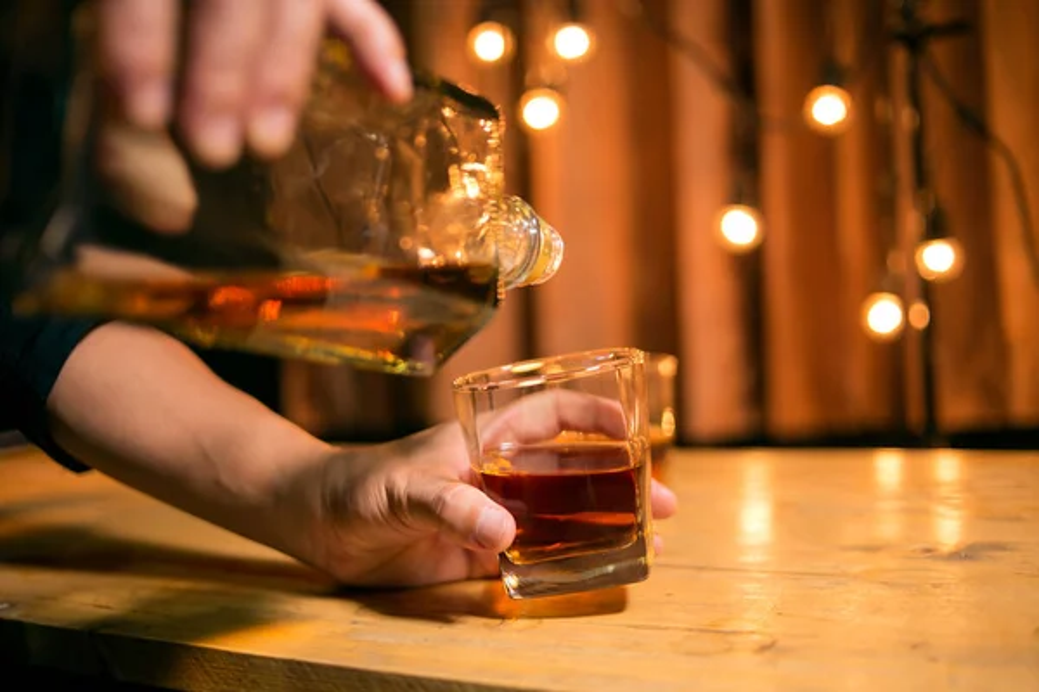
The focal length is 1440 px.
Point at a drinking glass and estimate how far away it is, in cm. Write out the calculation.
Pixel: (565, 467)
Endpoints: (544, 358), (587, 590)
Size in pixels = √((587 - 544)² + (590 - 358)²) = 236 px
Actual size ≈ 9.0 cm
Depth = focal length · actual size / size in pixels = 1440 · 9.0 / 236 = 54.9 cm
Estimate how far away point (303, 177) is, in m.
0.507
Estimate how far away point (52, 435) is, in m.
0.661
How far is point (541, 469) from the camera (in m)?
0.548
